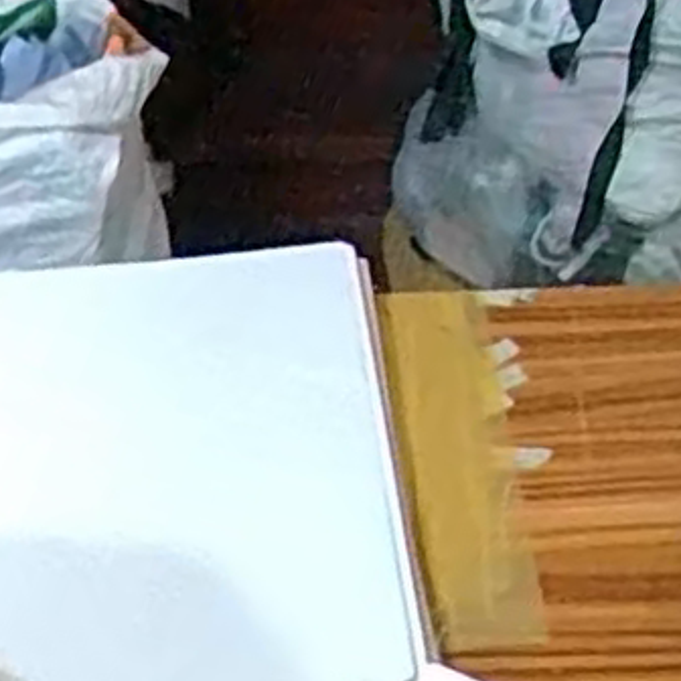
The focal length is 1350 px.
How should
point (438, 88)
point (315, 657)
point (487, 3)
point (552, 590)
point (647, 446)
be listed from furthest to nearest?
1. point (438, 88)
2. point (487, 3)
3. point (647, 446)
4. point (552, 590)
5. point (315, 657)

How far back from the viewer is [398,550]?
53.6cm

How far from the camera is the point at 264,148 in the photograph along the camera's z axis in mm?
1951

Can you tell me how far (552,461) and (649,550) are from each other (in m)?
0.06

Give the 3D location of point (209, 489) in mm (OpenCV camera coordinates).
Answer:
(-53, 60, 561)

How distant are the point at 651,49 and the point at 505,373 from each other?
2.552 ft

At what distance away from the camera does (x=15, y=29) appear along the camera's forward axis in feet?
4.58

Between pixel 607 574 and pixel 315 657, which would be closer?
pixel 315 657

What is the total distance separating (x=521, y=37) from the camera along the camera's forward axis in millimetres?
1353

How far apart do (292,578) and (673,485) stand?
18.1cm

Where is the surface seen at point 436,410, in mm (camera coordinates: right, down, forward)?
(44, 32, 624)

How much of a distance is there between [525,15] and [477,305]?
73.9 centimetres

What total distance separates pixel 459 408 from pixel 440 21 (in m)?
1.09

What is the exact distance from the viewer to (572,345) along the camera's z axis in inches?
25.88

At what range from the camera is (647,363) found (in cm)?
64.9

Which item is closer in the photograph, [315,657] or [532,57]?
[315,657]

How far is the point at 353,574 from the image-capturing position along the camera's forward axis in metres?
0.53

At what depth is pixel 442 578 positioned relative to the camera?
55.7 cm

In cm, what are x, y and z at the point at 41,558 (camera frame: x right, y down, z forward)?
(-11.7, 8.5, 54.5)

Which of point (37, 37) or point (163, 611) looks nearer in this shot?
point (163, 611)

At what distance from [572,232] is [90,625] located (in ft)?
3.14

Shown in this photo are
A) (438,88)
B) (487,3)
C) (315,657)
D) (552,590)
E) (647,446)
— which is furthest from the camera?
(438,88)

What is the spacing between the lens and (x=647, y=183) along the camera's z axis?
135.2 cm
